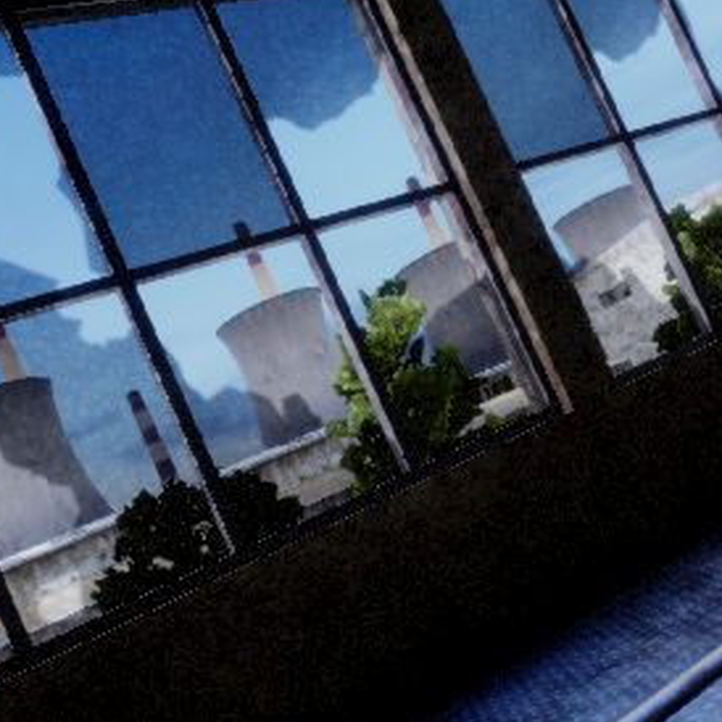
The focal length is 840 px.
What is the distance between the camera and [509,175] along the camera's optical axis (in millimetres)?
4606

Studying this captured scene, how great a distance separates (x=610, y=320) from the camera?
59.2 meters

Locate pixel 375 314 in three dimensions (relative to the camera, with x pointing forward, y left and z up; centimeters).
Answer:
(2316, -38, 117)

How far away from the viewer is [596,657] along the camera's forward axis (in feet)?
11.0

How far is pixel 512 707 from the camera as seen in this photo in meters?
3.19

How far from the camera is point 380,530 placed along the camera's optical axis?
3.67 metres

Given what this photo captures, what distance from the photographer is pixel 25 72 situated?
3698mm

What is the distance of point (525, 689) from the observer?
10.9ft

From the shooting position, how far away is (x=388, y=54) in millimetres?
4603

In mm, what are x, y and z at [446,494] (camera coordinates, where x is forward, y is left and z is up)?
(3871, -395, -626)

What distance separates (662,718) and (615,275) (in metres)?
59.3

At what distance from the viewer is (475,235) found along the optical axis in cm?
448

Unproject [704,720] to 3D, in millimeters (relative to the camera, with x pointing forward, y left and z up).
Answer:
(2430, -1018, -1069)
